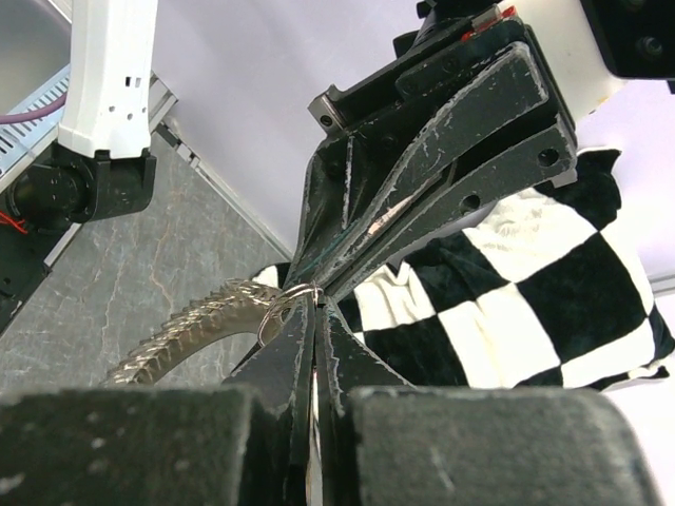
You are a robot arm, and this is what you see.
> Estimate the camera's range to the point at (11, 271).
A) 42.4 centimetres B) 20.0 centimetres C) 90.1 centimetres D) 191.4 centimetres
A
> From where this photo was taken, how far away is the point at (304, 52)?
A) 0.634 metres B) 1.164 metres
A
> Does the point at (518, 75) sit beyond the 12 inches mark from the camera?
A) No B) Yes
A
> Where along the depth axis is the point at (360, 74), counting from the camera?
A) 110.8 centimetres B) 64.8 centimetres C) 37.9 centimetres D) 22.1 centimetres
B
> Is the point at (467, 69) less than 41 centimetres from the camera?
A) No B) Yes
B
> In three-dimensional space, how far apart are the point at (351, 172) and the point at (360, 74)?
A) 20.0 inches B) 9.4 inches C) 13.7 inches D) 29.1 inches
A
